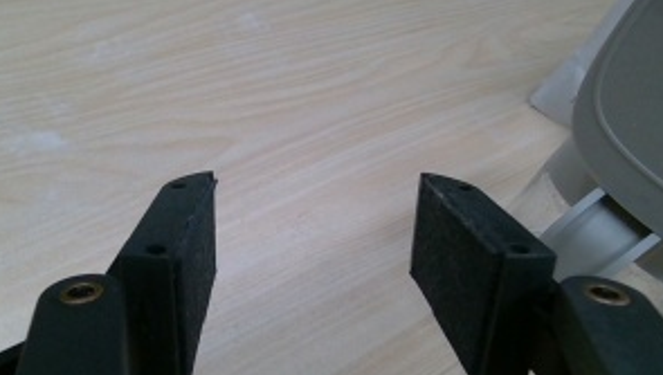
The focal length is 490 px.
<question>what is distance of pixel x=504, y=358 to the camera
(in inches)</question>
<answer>3.4 inches</answer>
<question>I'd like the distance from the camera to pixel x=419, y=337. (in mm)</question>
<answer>213 millimeters</answer>
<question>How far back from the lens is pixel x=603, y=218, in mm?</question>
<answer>156 millimeters</answer>
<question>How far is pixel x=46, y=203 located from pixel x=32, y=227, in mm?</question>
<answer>14 millimeters</answer>
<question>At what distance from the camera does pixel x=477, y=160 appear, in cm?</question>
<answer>30.6 centimeters</answer>
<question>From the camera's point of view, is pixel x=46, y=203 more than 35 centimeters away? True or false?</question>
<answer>false</answer>
